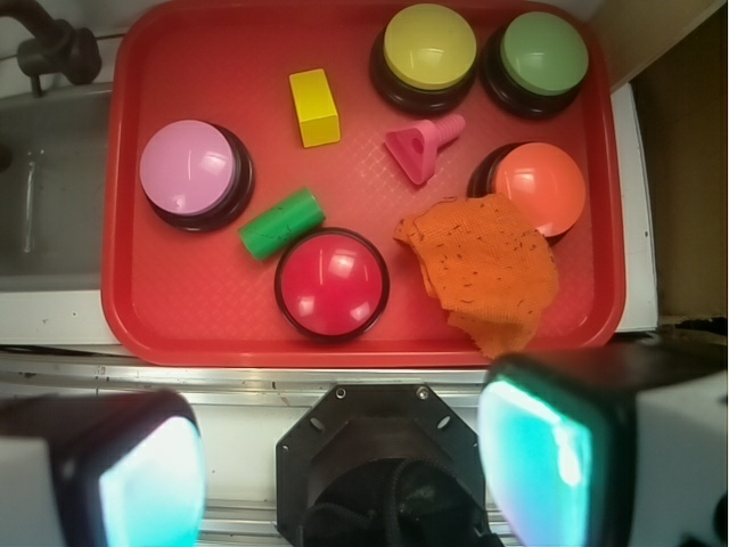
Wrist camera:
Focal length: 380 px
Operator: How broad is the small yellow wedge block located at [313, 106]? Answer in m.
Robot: About 0.032 metres.
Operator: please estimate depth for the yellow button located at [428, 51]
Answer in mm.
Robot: About 274 millimetres.
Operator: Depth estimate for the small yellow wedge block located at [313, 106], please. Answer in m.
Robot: About 0.287 metres.
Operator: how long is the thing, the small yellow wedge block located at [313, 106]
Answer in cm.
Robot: About 5.9 centimetres.
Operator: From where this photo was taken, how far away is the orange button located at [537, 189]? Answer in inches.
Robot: About 10.8 inches.
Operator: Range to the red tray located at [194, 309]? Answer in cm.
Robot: About 30.3 centimetres.
